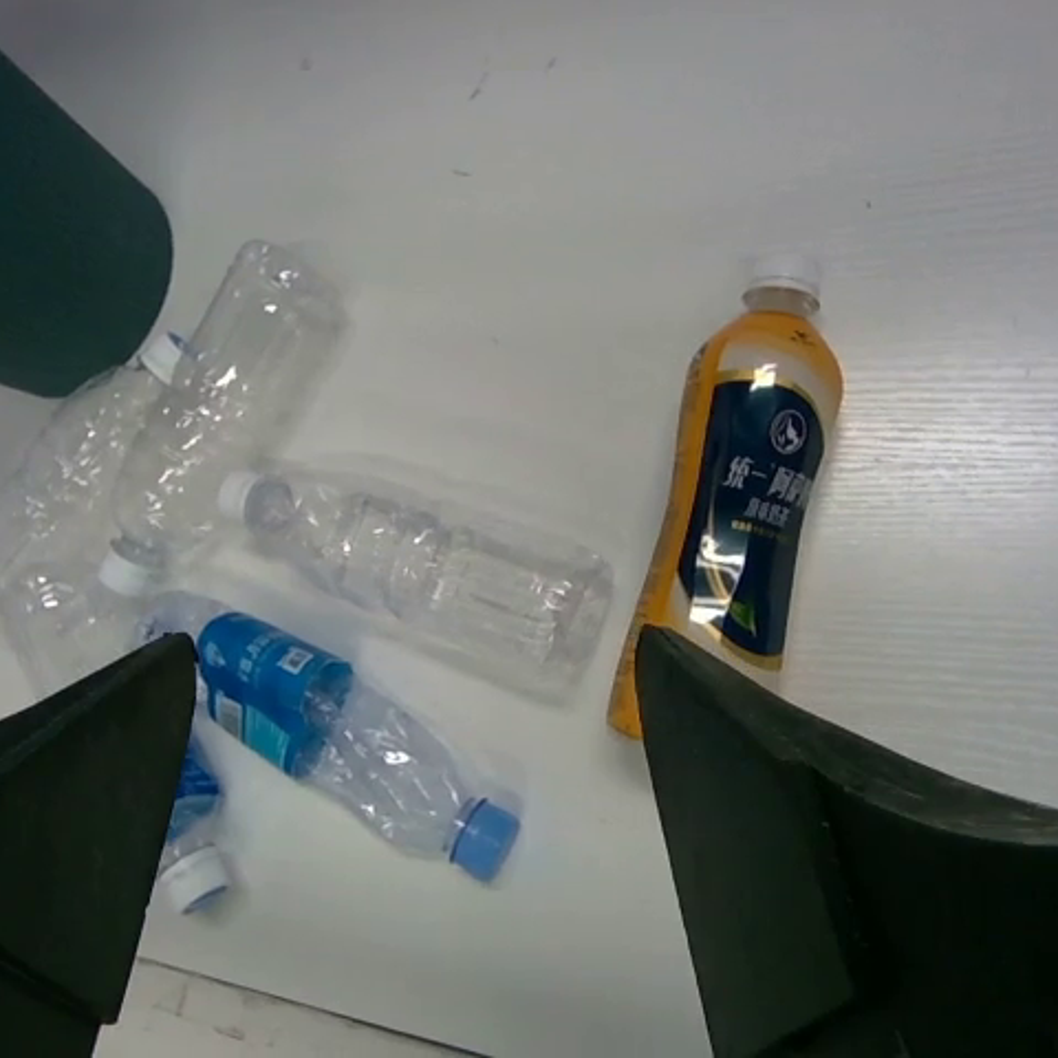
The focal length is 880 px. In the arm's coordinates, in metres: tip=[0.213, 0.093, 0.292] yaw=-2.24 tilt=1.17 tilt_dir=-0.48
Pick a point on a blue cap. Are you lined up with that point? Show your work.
Blue cap: at (488, 836)
Going straight down, the gripper lands at: (687, 715)
Gap right in the picture: about -0.086 m
Gap up in the picture: about -0.050 m
Picture right, in the arm's axes = (cos(yaw), sin(yaw)) = (cos(-2.24), sin(-2.24)) = (-0.620, -0.784)
Picture up, in the arm's axes = (-sin(yaw), cos(yaw)) = (0.784, -0.620)
Move = gap right * picture right + gap up * picture up = -0.086 * (-0.620, -0.784) + (-0.050) * (0.784, -0.620) = (0.014, 0.098) m
Target = tip + move = (0.213, 0.093) + (0.014, 0.098) = (0.227, 0.191) m
Length of the move = sqrt(0.014^2 + 0.098^2) = 0.099 m
Lined up (within 0.02 m)? 0.099 >= 0.02, so no
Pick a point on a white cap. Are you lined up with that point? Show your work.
White cap: at (199, 876)
Going straight down, the gripper lands at: (687, 715)
Gap right in the picture: about -0.243 m
Gap up in the picture: about -0.073 m
Picture right, in the arm's axes = (cos(yaw), sin(yaw)) = (cos(-2.24), sin(-2.24)) = (-0.620, -0.784)
Picture up, in the arm's axes = (-sin(yaw), cos(yaw)) = (0.784, -0.620)
Move = gap right * picture right + gap up * picture up = -0.243 * (-0.620, -0.784) + (-0.073) * (0.784, -0.620) = (0.093, 0.236) m
Target = tip + move = (0.213, 0.093) + (0.093, 0.236) = (0.306, 0.329) m
Length of the move = sqrt(0.093^2 + 0.236^2) = 0.254 m
Lined up (within 0.02 m)? 0.254 >= 0.02, so no
